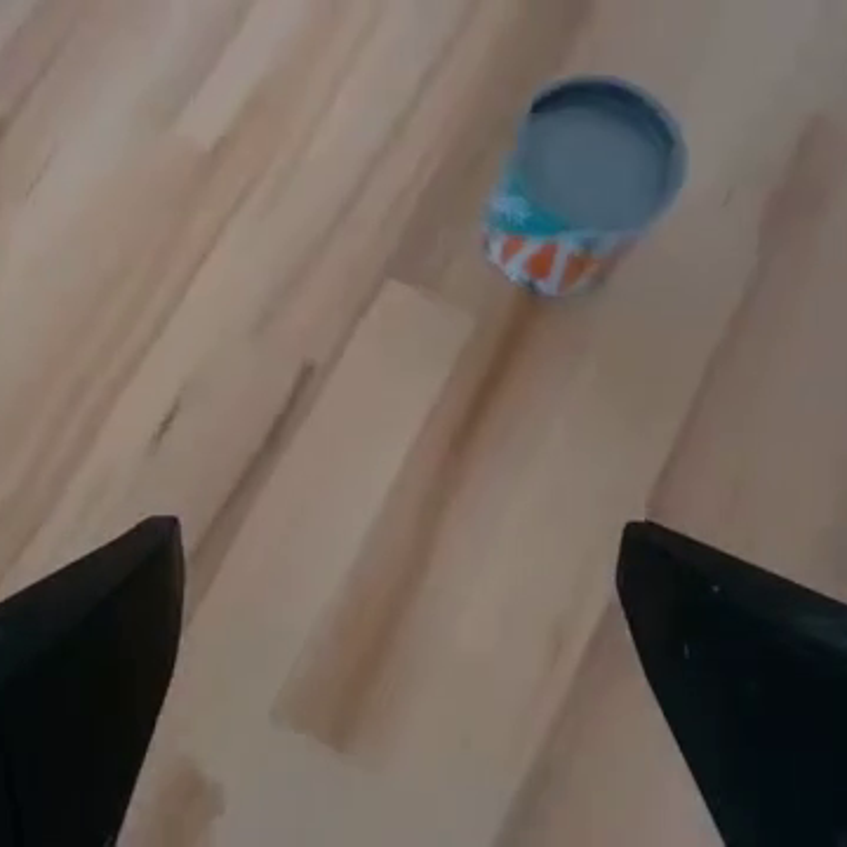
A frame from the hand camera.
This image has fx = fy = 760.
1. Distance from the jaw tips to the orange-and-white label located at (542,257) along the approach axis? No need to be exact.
206 mm
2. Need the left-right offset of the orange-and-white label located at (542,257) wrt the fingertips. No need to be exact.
right by 65 mm
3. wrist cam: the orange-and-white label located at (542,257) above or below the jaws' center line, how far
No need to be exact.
up by 18 mm
